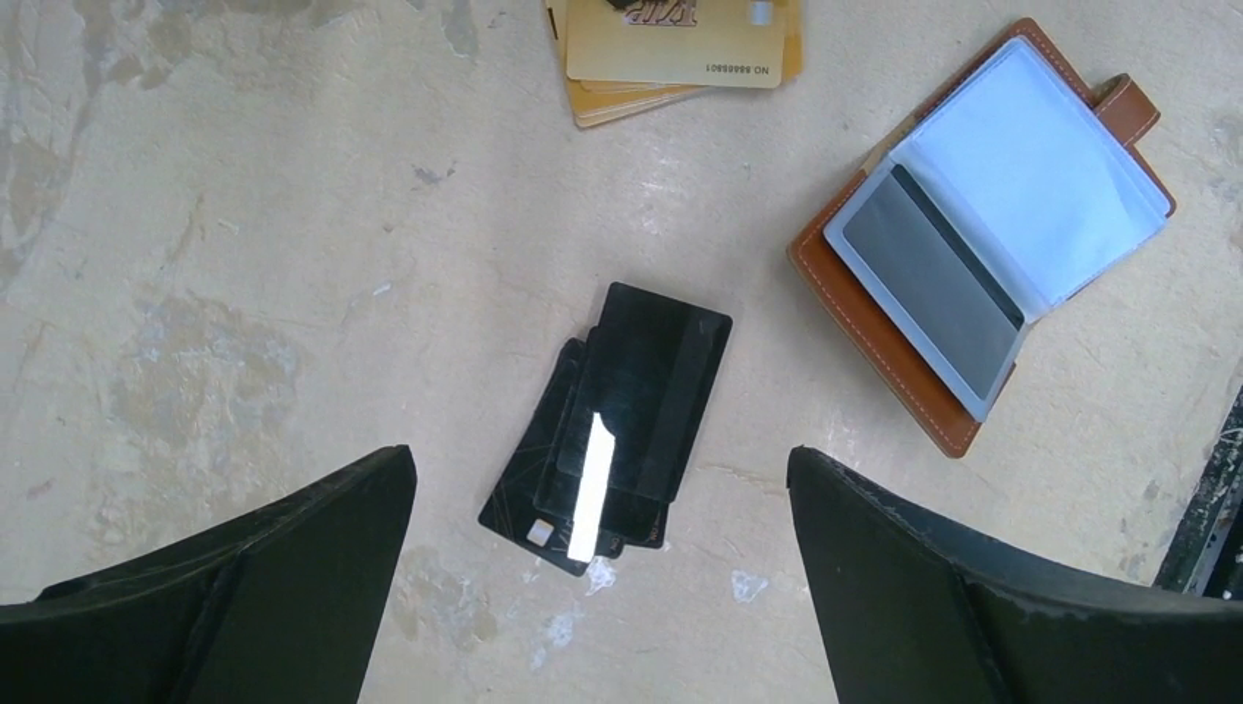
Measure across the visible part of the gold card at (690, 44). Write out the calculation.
Physical size ≈ 8.6 cm
Edge pixels: (567, 44), (783, 44)
Apparent size = 783 - 567 = 216 px
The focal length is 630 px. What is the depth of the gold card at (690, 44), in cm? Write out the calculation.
Distance = focal length * physical size / apparent size = 630 * 8.6 / 216 = 25.1 cm
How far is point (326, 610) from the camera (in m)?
0.104
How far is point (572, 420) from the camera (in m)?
0.271
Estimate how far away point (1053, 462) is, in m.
0.283
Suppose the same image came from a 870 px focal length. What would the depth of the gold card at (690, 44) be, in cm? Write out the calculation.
Distance = focal length * physical size / apparent size = 870 * 8.6 / 216 = 34.6 cm
